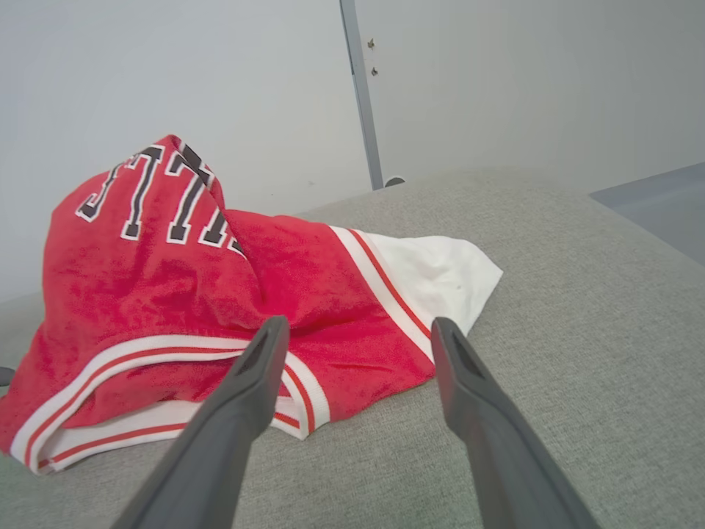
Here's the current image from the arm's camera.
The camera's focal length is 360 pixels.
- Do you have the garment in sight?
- yes
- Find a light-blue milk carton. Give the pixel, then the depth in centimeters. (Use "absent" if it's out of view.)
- absent
